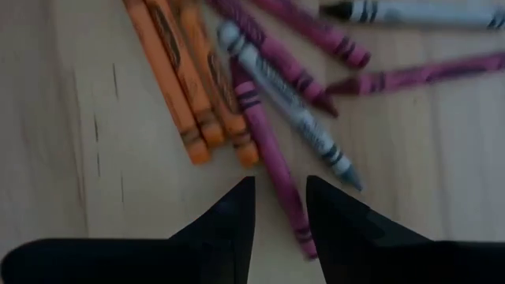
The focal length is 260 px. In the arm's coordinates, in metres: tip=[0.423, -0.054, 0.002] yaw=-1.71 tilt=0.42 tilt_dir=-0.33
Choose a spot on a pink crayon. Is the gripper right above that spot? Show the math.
Pink crayon: at (246, 93)
Where the gripper would land: (279, 187)
Offset right in the picture: about -0.014 m
Offset up in the picture: about 0.038 m
Picture right, in the arm's axes = (cos(yaw), sin(yaw)) = (cos(-1.71), sin(-1.71)) = (-0.139, -0.990)
Picture up, in the arm's axes = (-sin(yaw), cos(yaw)) = (0.990, -0.139)
Move = offset right * picture right + offset up * picture up = -0.014 * (-0.139, -0.990) + 0.038 * (0.990, -0.139) = (0.040, 0.009) m
New position = tip + move = (0.423, -0.054) + (0.040, 0.009) = (0.463, -0.045) m
Distance to move = sqrt(0.040^2 + 0.009^2) = 0.041 m
Lined up (within 0.02 m)? 0.041 >= 0.02, so no
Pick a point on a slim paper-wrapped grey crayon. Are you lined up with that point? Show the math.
Slim paper-wrapped grey crayon: at (421, 13)
Where the gripper would land: (279, 187)
Offset right in the picture: about 0.061 m
Offset up in the picture: about 0.075 m
Picture right, in the arm's axes = (cos(yaw), sin(yaw)) = (cos(-1.71), sin(-1.71)) = (-0.139, -0.990)
Picture up, in the arm's axes = (-sin(yaw), cos(yaw)) = (0.990, -0.139)
Move = offset right * picture right + offset up * picture up = 0.061 * (-0.139, -0.990) + 0.075 * (0.990, -0.139) = (0.066, -0.071) m
New position = tip + move = (0.423, -0.054) + (0.066, -0.071) = (0.489, -0.125) m
Distance to move = sqrt(0.066^2 + (-0.071)^2) = 0.097 m
Lined up (within 0.02 m)? 0.097 >= 0.02, so no
